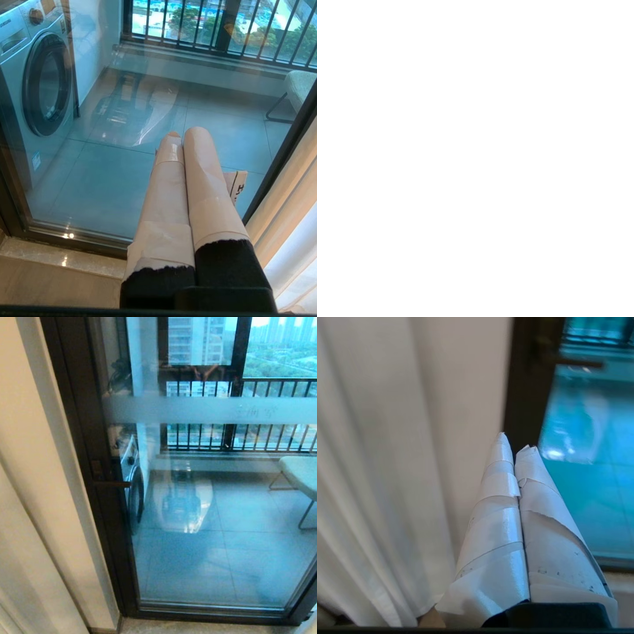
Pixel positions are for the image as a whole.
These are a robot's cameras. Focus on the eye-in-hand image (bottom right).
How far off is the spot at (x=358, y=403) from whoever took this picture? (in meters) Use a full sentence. Measured from the camera, the spot at (x=358, y=403) is 0.523 m away.
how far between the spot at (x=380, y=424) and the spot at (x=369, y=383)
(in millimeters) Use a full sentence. The 3D distance between the spot at (x=380, y=424) and the spot at (x=369, y=383) comes to 89 mm.
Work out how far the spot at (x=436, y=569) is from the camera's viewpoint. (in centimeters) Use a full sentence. In this image, the depth of the spot at (x=436, y=569) is roughly 106.4 cm.
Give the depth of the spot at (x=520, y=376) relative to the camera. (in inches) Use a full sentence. The spot at (x=520, y=376) has a depth from the camera of 23.7 in.
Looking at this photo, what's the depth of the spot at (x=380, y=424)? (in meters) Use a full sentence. In camera coordinates, the spot at (x=380, y=424) has a depth of 0.561 m.
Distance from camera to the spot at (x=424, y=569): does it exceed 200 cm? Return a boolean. false
